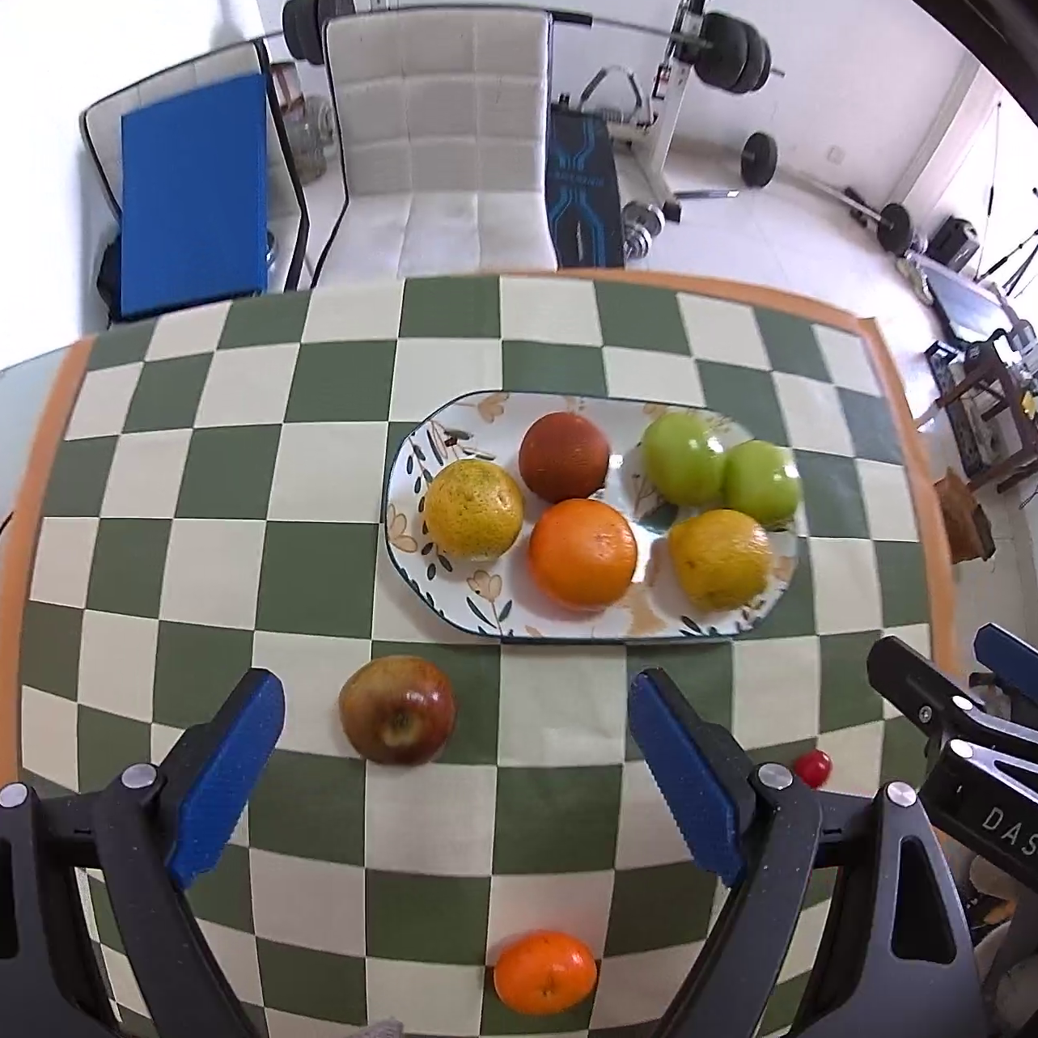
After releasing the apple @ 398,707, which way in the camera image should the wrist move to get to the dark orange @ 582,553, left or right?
right
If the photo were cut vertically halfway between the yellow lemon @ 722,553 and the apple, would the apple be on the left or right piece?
left
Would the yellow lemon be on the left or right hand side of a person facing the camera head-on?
left
